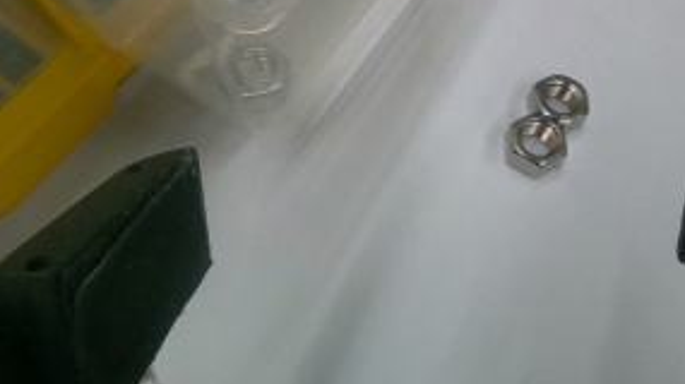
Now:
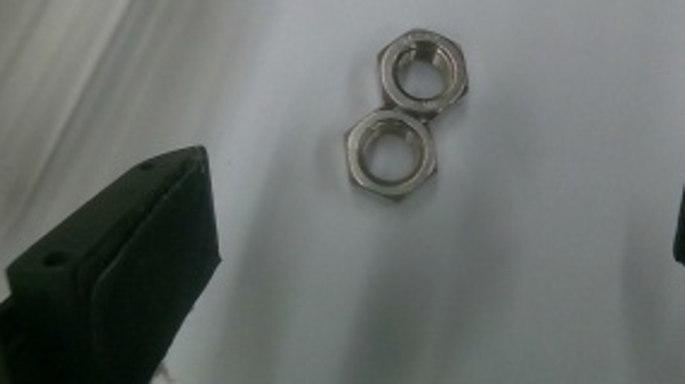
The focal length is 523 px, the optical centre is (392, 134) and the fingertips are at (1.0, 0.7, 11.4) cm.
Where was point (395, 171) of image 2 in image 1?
[539, 151]
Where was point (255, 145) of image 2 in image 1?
[449, 128]
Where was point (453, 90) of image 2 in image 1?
[578, 110]
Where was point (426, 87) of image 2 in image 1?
[562, 107]
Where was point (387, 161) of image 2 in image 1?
[534, 145]
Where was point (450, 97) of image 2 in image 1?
[576, 114]
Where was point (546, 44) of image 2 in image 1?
[640, 95]
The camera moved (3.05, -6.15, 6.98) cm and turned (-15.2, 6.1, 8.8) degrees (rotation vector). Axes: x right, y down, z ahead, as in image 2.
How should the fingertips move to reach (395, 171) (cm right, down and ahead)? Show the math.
In image 1: (539, 151)
Lens distortion: small
With the camera's turn undone = (539, 151) rotated by (15.2, -6.1, -8.8) degrees = (474, -7)
Disparity in y = -7 − 171 = -178 px
Pixels from centre = -7 − 134 = -141 px
Depth = (focal length × move down − pixels from centre × move ahead) ÷ disparity = (523 × (-6.15) − (-141) × 6.98) ÷ (-178) = (-3216.45 − (-984.18)) ÷ (-178) = -2232.27 ÷ (-178) = 12.5 cm
Right of the camera = (x − centre x) × depth ÷ focal length = (395 − 392) × 12.5 ÷ 523 = 0.1 cm
Down from the camera = (y − centre y) × depth ÷ focal length = (171 − 134) × 12.5 ÷ 523 = 0.9 cm
From the fingertips = (right, down, depth) − fingertips = (0.1, 0.9, 12.5) − (1.0, 0.7, 11.4) = (-0.9, 0.2, 1.1) cm
Would the fingertips close on that exact spot? maybe
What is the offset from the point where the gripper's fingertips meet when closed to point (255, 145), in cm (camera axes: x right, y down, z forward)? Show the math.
In image 1: (449, 128)
Lens distortion: small
With the camera's turn undone = (449, 128) rotated by (15.2, -6.1, -8.8) degrees = (382, -18)
Disparity in y = -18 − 145 = -163 px
Pixels from centre = -18 − 134 = -152 px
Depth = (focal length × move down − pixels from centre × move ahead) ÷ disparity = (523 × (-6.15) − (-152) × 6.98) ÷ (-163) = (-3216.45 − (-1060.96)) ÷ (-163) = -2155.49 ÷ (-163) = 13.2 cm
Right of the camera = (x − centre x) × depth ÷ focal length = (255 − 392) × 13.2 ÷ 523 = -3.5 cm
Down from the camera = (y − centre y) × depth ÷ focal length = (145 − 134) × 13.2 ÷ 523 = 0.3 cm
From the fingertips = (right, down, depth) − fingertips = (-3.5, 0.3, 13.2) − (1.0, 0.7, 11.4) = (-4.5, -0.4, 1.8) cm
Would the fingertips close on that exact spot? no
